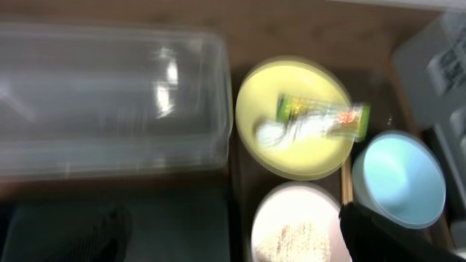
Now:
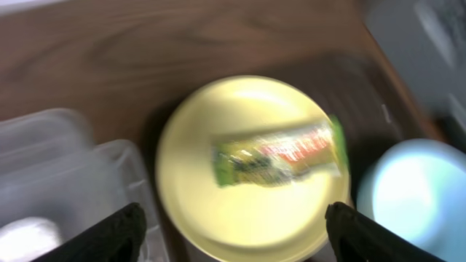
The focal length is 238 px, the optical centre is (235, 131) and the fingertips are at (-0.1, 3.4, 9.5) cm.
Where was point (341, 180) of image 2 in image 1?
[350, 144]
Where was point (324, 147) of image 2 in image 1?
[350, 121]
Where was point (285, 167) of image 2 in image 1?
[322, 125]
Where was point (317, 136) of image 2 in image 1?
[350, 113]
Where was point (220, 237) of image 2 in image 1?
[264, 152]
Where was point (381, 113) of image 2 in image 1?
[387, 117]
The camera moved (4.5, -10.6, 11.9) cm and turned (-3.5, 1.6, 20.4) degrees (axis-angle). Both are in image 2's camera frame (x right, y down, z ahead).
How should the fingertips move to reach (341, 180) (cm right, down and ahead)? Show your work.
Match in image 1: (350, 144)
Lens distortion: small
Corrected for the turn = (350, 144) rotated by (3.5, -1.6, -20.4) degrees = (337, 90)
Disparity in y = 90 - 180 = -90 px
Pixels from centre = 90 - 131 = -41 px
Depth = (focal length * move down - pixels from centre * move ahead) / disparity = (238 * (-10.6) - (-41) * 11.9) / (-90) = (-2522.8 - (-487.9)) / (-90) = -2034.9 / (-90) = 22.6 cm
Right of the camera = (x - centre x) * depth / focal length = (341 - 235) * 22.6 / 238 = 10.1 cm
Down from the camera = (y - centre y) * depth / focal length = (180 - 131) * 22.6 / 238 = 4.7 cm
Offset = (right, down, depth) - fingertips = (10.1, 4.7, 22.6) - (-0.1, 3.4, 9.5) = (10.2, 1.3, 13.1) cm
Is that point where the fingertips would close? no
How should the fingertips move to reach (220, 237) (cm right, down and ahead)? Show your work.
Match in image 1: (264, 152)
Lens distortion: small
Corrected for the turn = (264, 152) rotated by (3.5, -1.6, -20.4) degrees = (260, 127)
Disparity in y = 127 - 237 = -110 px
Pixels from centre = 127 - 131 = -4 px
Depth = (focal length * move down - pixels from centre * move ahead) / disparity = (238 * (-10.6) - (-4) * 11.9) / (-110) = (-2522.8 - (-47.6)) / (-110) = -2475.2 / (-110) = 22.5 cm
Right of the camera = (x - centre x) * depth / focal length = (220 - 235) * 22.5 / 238 = -1.4 cm
Down from the camera = (y - centre y) * depth / focal length = (237 - 131) * 22.5 / 238 = 10.0 cm
Offset = (right, down, depth) - fingertips = (-1.4, 10.0, 22.5) - (-0.1, 3.4, 9.5) = (-1.3, 6.6, 13.0) cm
Is that point where the fingertips would close? no
